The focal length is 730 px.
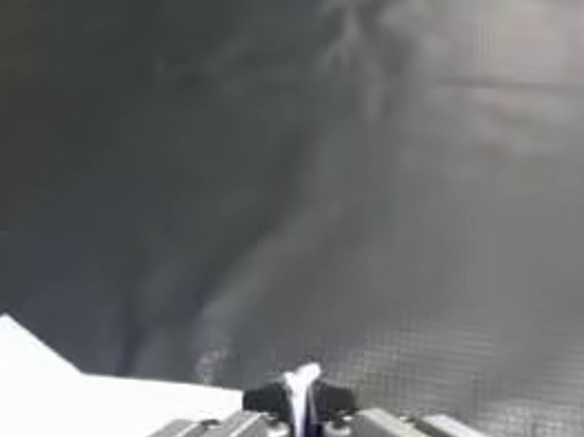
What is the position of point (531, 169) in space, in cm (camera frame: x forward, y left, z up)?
(30.7, -9.9, 2.0)

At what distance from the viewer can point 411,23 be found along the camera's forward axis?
1.291ft

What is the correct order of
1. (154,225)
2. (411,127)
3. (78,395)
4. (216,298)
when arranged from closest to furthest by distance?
(78,395) < (216,298) < (154,225) < (411,127)

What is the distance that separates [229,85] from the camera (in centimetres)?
35.9

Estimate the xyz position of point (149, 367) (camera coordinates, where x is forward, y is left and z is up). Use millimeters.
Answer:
(241, 48, -50)

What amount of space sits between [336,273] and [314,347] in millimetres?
34

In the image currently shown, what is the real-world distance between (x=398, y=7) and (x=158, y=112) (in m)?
0.152

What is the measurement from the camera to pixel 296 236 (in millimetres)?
283

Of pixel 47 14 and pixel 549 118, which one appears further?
pixel 47 14

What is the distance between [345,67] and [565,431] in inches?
8.22

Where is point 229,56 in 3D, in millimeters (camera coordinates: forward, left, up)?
(377, 33, 83)

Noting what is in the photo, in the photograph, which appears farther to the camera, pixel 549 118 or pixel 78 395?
pixel 549 118

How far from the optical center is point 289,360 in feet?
0.792

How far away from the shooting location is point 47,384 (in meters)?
0.232

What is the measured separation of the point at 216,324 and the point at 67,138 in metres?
0.134

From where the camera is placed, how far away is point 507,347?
243mm

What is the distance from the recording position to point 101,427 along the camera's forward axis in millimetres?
241

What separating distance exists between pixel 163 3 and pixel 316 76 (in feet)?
0.388

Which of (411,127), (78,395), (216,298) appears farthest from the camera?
(411,127)

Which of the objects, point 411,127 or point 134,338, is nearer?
point 134,338

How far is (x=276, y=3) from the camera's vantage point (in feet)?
1.364

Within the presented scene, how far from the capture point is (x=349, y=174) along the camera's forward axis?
0.309 m

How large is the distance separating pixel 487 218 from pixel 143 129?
0.158m
